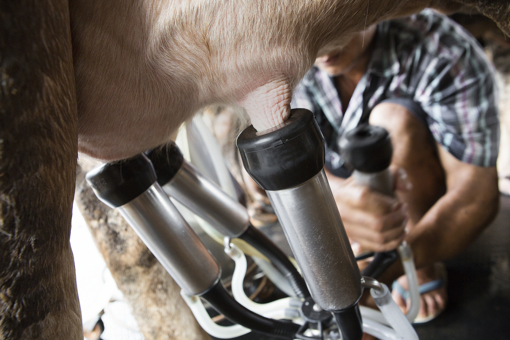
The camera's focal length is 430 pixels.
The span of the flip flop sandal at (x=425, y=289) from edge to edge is 12 cm.
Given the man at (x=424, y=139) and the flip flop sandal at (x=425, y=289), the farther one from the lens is the man.
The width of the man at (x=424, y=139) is 38 cm.
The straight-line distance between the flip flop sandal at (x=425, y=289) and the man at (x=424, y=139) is 34 cm.
